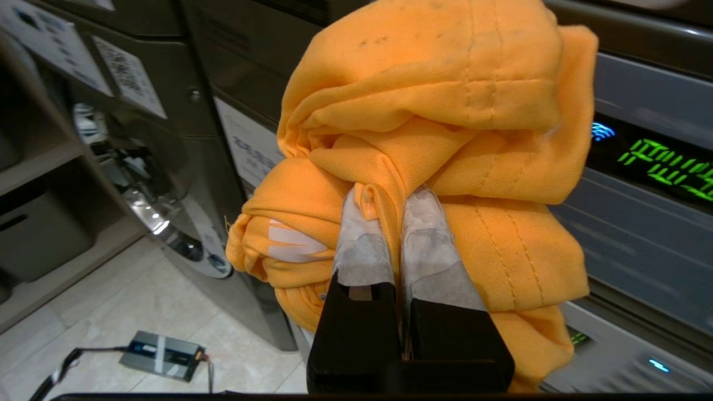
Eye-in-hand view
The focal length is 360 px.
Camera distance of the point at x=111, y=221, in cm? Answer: It's roughly 141.5 cm from the lens.
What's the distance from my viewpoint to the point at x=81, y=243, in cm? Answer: I'd estimate 129.1 cm.
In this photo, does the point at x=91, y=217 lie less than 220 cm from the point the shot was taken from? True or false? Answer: true
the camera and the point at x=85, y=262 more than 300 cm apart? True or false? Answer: false
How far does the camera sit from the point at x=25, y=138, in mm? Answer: Around 1096 mm.
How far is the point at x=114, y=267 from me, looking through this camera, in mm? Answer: Close to 1283 mm.
